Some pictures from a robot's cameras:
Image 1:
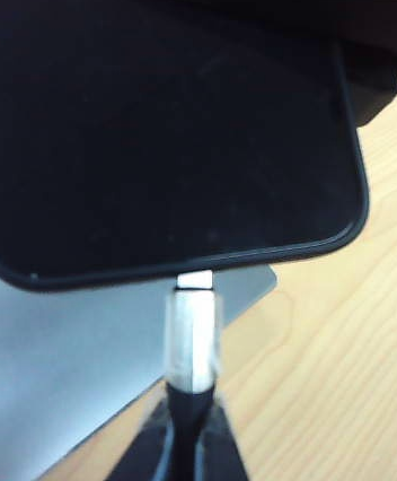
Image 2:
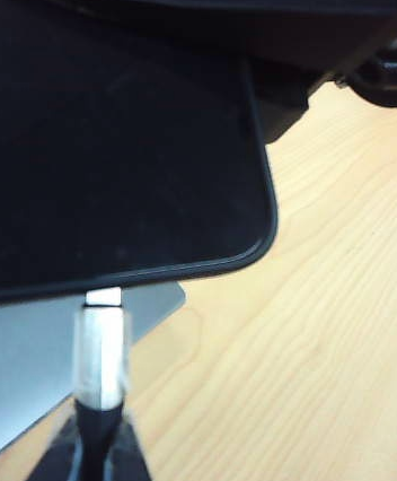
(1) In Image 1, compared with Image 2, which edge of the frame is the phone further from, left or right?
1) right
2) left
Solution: 2
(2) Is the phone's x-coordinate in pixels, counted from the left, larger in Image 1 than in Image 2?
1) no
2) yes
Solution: 2
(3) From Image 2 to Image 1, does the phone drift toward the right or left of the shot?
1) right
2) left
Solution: 1
